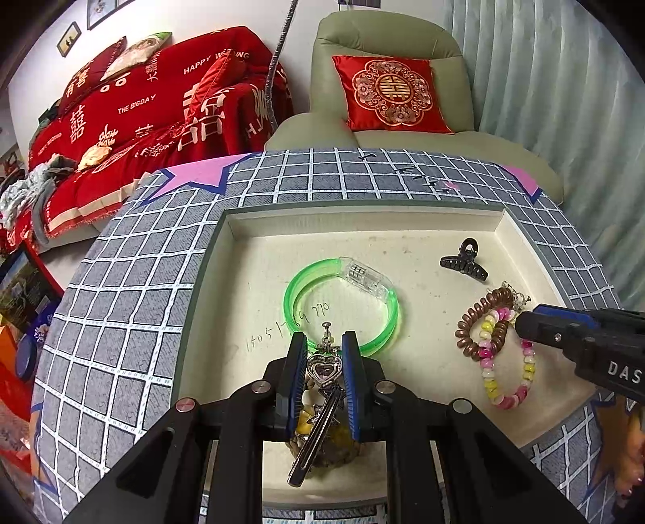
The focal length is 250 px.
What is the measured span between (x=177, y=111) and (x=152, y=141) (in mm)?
381

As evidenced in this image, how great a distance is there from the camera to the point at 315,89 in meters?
0.841

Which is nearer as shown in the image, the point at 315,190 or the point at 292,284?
the point at 292,284

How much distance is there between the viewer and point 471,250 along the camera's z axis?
187 mm

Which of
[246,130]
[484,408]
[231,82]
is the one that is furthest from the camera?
[231,82]

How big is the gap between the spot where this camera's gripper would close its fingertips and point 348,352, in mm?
34

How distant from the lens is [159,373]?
0.460ft

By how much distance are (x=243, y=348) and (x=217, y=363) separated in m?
0.021

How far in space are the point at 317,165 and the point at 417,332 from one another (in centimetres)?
26.3

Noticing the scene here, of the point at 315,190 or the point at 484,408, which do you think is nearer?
the point at 484,408

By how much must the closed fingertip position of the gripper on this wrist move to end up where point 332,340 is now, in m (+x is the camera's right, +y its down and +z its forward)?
(0.005, 0.007, 0.025)

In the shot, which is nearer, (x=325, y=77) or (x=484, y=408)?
(x=484, y=408)

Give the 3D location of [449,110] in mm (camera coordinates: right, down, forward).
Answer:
(531, -707, 793)

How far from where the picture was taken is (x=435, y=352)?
150 mm

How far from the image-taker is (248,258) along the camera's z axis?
8.12 inches

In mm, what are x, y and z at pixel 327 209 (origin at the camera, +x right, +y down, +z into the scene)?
(2, -57, 209)

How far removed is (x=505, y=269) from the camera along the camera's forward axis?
0.198 meters

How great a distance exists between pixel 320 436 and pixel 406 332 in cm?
8.9

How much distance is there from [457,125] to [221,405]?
3.950 ft

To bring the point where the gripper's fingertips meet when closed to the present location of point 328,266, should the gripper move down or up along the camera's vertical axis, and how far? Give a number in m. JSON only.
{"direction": "up", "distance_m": 0.042}

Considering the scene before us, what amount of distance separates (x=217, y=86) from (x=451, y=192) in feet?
2.887

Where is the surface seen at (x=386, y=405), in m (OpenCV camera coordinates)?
(0.020, 0.041, 0.070)

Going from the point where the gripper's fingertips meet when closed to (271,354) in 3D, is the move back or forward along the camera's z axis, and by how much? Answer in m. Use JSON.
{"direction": "forward", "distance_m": 0.022}

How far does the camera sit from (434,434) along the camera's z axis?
2.42 inches

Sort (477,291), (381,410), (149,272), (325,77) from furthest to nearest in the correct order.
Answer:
(325,77) > (149,272) > (477,291) > (381,410)

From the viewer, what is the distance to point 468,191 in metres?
0.289

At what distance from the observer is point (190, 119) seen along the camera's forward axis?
1.926 ft
